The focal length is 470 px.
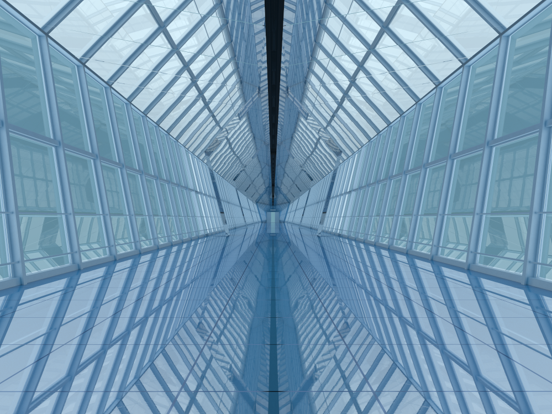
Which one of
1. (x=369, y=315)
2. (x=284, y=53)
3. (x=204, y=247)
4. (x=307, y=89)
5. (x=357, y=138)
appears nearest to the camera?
(x=369, y=315)

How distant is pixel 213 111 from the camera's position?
543 inches

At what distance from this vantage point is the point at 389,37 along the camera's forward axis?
792 cm

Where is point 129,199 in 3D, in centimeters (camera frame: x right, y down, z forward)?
(-391, -21, 1299)

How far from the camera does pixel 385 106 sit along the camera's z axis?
14654 mm

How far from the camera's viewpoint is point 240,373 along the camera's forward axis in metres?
3.14

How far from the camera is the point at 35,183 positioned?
31342 millimetres

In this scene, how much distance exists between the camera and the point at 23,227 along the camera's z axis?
31.3m

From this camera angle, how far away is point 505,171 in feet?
104

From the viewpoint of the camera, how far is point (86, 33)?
8444 millimetres

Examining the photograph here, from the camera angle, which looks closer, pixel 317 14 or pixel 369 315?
pixel 369 315

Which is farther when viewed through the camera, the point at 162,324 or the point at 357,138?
the point at 357,138

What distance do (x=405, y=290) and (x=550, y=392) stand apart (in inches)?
143

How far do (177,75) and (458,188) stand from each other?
22.5 meters

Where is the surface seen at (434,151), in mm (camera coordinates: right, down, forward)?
(9816, -3361, 29428)

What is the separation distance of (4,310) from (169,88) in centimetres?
784

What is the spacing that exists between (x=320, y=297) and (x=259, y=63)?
4.35 meters

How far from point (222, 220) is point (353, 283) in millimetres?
18815

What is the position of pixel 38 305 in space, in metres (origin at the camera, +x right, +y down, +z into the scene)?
(-2.46, 0.96, 5.35)

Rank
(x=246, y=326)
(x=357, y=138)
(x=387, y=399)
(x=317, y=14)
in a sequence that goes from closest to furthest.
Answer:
(x=387, y=399), (x=246, y=326), (x=317, y=14), (x=357, y=138)

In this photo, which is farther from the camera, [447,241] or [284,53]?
[447,241]

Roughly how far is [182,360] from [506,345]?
228cm

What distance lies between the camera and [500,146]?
32249mm
